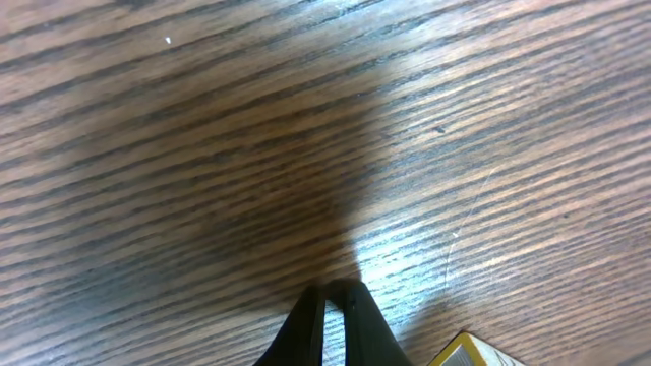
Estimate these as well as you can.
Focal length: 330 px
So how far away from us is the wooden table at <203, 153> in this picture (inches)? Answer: 3.1 inches, roughly.
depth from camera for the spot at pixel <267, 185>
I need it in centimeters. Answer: Roughly 8.3 centimeters.
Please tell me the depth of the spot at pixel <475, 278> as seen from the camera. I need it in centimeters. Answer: It's roughly 9.8 centimeters from the lens.
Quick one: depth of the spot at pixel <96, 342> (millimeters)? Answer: 94 millimeters, roughly.
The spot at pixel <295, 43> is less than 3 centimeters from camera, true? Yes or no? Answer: no
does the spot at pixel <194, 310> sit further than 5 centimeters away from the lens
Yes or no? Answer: yes
